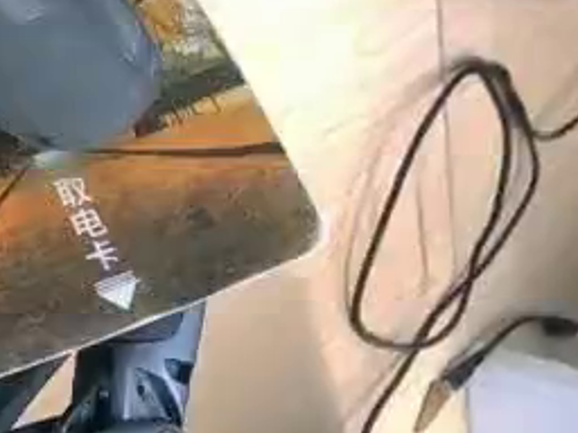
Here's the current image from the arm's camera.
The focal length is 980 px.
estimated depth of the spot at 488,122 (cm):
61.9
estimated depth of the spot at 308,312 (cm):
49.8
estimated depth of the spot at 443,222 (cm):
60.0
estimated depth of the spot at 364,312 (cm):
54.5
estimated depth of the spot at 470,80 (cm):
59.0
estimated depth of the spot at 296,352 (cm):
49.6
